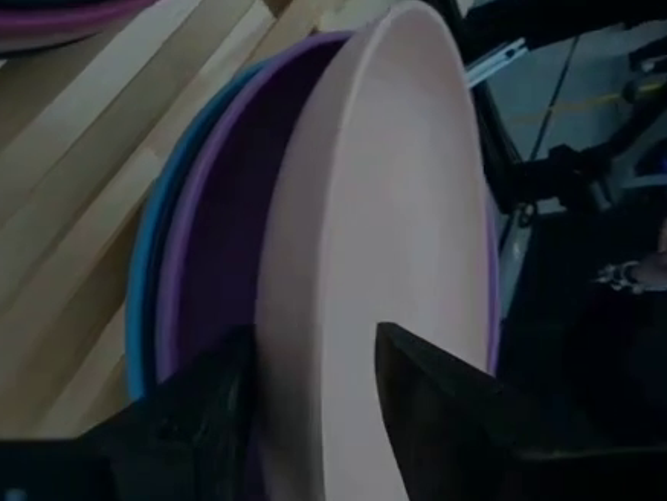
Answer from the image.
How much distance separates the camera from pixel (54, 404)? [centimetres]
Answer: 13.6
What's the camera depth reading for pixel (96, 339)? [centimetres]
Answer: 14.7
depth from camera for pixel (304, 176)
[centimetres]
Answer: 9.8
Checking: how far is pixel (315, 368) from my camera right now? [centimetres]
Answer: 8.8
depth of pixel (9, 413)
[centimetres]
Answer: 12.6
